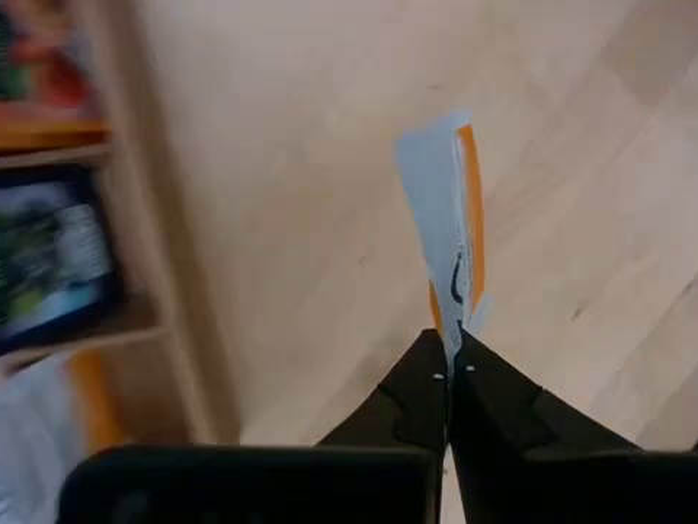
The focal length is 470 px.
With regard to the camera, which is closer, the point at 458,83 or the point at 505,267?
the point at 458,83

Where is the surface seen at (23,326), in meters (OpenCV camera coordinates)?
(-0.128, 0.026, 0.194)

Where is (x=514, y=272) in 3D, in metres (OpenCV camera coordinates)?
(0.094, 0.006, 0.261)

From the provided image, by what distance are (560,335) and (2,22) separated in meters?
0.293

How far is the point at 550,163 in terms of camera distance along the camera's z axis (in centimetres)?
24.9

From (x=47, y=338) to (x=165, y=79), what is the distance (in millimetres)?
125

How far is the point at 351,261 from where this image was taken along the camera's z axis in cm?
25.2

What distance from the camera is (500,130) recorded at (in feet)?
0.797

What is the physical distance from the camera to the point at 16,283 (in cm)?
19.1

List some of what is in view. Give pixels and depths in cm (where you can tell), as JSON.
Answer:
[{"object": "box", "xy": [134, 293], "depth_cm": 24.0}, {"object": "orange band", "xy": [476, 219]}]

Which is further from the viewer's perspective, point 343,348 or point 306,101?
point 343,348

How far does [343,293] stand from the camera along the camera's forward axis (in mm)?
255

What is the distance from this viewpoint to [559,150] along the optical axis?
0.813 ft

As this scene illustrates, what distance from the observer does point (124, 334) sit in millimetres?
204

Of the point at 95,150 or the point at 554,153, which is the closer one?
the point at 95,150

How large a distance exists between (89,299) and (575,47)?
26.7 cm

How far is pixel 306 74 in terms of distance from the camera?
22.9 centimetres

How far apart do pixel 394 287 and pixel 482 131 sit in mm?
94
